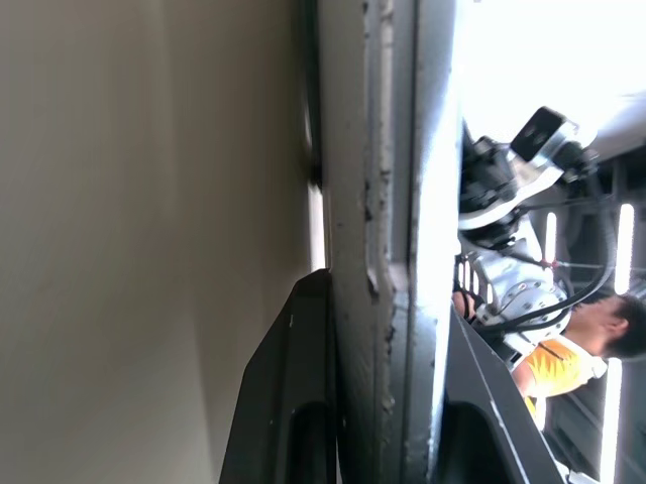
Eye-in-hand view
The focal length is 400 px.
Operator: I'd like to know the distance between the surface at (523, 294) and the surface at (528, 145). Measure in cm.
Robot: 12.1
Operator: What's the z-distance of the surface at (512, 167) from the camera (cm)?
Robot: 29.5
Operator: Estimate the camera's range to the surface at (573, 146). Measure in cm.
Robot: 26.9
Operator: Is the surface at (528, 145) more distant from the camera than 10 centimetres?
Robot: Yes.
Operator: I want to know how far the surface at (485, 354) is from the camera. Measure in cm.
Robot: 7.0
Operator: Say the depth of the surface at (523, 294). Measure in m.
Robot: 0.328
